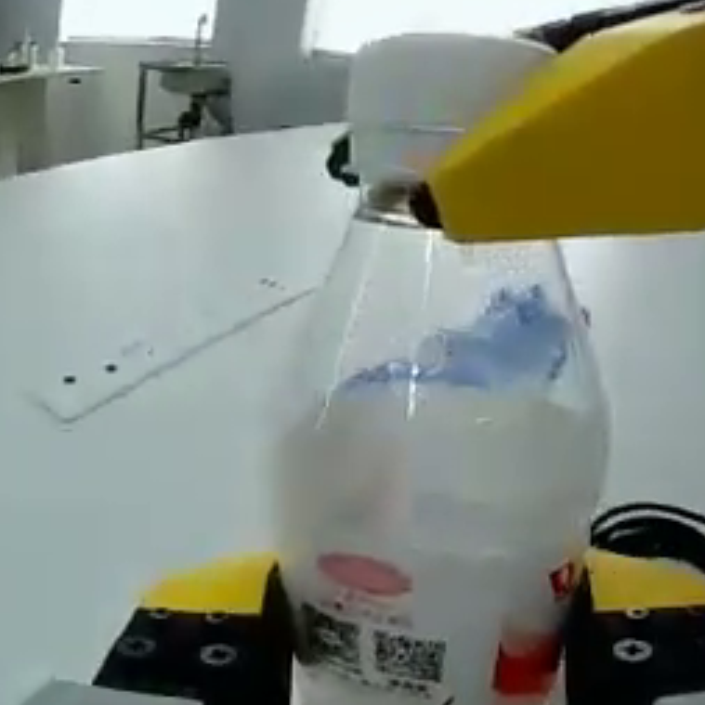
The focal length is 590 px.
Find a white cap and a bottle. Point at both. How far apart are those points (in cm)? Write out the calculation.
White cap: at (422, 84), depth ≈ 7.3 cm
Bottle: at (441, 447), depth ≈ 7.5 cm
Offset across the image ≈ 4.7 cm
Depth offset = 7.5 − 7.3 = 0.2 cm
Total distance = √(offset across the image² + depth offset²) = √(4.7² + 0.2²) = 4.7 cm
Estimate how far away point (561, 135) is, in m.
0.063
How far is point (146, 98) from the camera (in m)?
2.965
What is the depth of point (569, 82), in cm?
6.3
